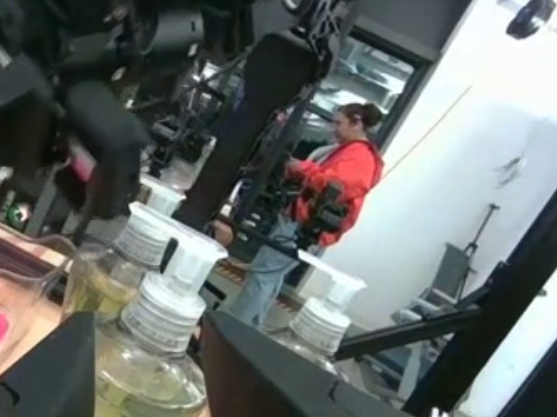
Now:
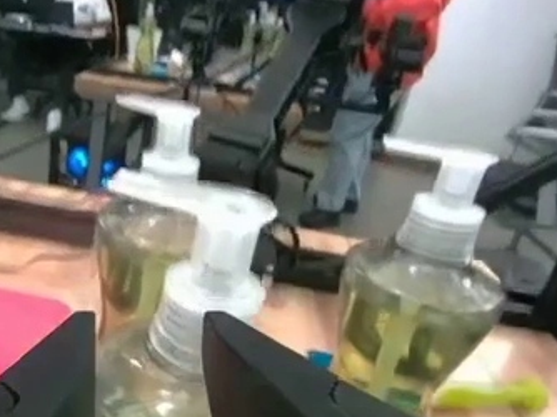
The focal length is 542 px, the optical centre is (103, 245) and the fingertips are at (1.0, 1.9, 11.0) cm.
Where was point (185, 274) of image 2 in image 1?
[158, 280]
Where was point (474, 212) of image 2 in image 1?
[343, 318]
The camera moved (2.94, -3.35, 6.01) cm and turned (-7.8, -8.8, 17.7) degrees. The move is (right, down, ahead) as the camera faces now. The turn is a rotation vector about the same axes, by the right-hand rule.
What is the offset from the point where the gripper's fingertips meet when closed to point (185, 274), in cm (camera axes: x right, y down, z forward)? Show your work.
In image 1: (158, 280)
Lens distortion: small
Corrected for the turn = (158, 280) rotated by (7.8, 8.8, -17.7) degrees = (240, 175)
Parallax in y = 175 - 274 = -99 px
Pixels from centre = 175 - 245 = -70 px
Depth = (focal length * move down - pixels from centre * move ahead) / parallax = (542 * (-3.35) - (-70) * 6.01) / (-99) = (-1815.7 - (-420.7)) / (-99) = -1395 / (-99) = 14.1 cm
Right of the camera = (x - centre x) * depth / focal length = (185 - 103) * 14.1 / 542 = 2.1 cm
Down from the camera = (y - centre y) * depth / focal length = (274 - 245) * 14.1 / 542 = 0.8 cm
Offset = (right, down, depth) - fingertips = (2.1, 0.8, 14.1) - (1.0, 1.9, 11.0) = (1.1, -1.1, 3.1) cm
If I closed now, would that point be between the fingertips? no
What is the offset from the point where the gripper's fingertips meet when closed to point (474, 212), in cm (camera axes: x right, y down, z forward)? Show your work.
In image 1: (343, 318)
Lens distortion: small
Corrected for the turn = (343, 318) rotated by (7.8, 8.8, -17.7) degrees = (450, 151)
Parallax in y = 151 - 212 = -61 px
Pixels from centre = 151 - 245 = -94 px
Depth = (focal length * move down - pixels from centre * move ahead) / parallax = (542 * (-3.35) - (-94) * 6.01) / (-61) = (-1815.7 - (-564.94)) / (-61) = -1250.76 / (-61) = 20.5 cm
Right of the camera = (x - centre x) * depth / focal length = (474 - 103) * 20.5 / 542 = 14.0 cm
Down from the camera = (y - centre y) * depth / focal length = (212 - 245) * 20.5 / 542 = -1.2 cm
Offset = (right, down, depth) - fingertips = (14.0, -1.2, 20.5) - (1.0, 1.9, 11.0) = (13.0, -3.1, 9.5) cm
If I closed now, would that point be between the fingertips? no
